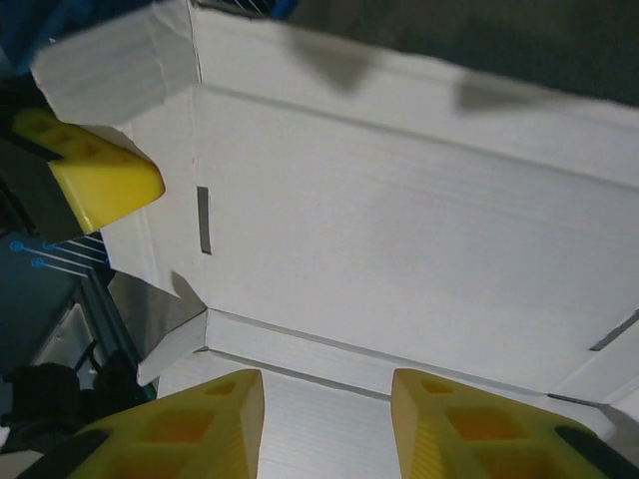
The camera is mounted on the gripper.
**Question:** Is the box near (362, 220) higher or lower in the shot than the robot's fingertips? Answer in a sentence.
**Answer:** In the shot, the box near (362, 220) appears higher than the robot's fingertips.

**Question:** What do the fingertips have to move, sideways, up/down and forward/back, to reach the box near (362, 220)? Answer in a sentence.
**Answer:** The box near (362, 220) is 16 millimeters to the right, 9 millimeters up and 82 millimeters forward.

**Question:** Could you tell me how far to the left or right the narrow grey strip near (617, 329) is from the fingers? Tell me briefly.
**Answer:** Roughly 135 millimeters to the right.

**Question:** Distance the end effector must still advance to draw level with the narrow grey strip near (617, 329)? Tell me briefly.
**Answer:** 75 millimeters more.

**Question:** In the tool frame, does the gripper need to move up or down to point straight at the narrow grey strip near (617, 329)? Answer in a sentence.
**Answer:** In gripper coordinates, pointing straight at the narrow grey strip near (617, 329) requires the gripper to move down.

